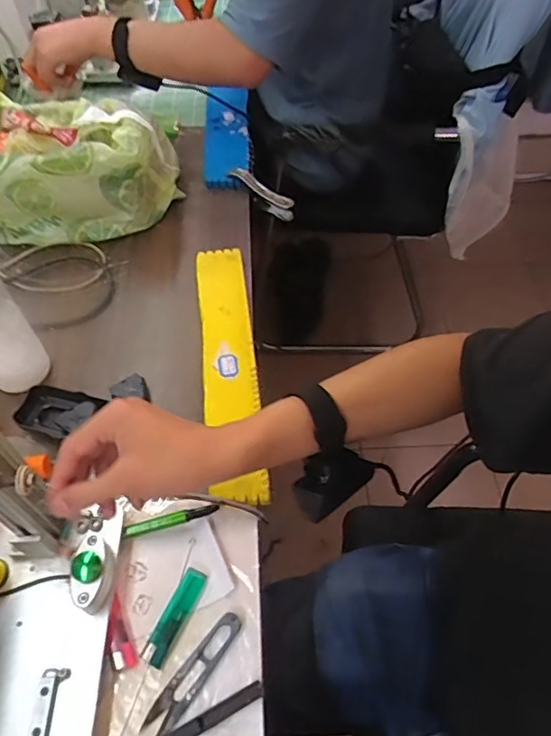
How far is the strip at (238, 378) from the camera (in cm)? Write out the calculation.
Edge pixels: (216, 250), (241, 502)
True size: about 28.5 cm
Size in the image = sqrt((241 - 216)^2 + (502 - 250)^2) = 253 px
Focal length: about 530 px
Depth = focal length * true size / size in the image = 530 * 28.5 / 253 = 59.7 cm
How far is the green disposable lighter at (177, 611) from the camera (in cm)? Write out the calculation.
Edge pixels: (200, 571), (148, 664)
True size: about 9.1 cm
Size in the image = sqrt((200 - 148)^2 + (664 - 571)^2) = 107 px
Depth = focal length * true size / size in the image = 530 * 9.1 / 107 = 45.1 cm
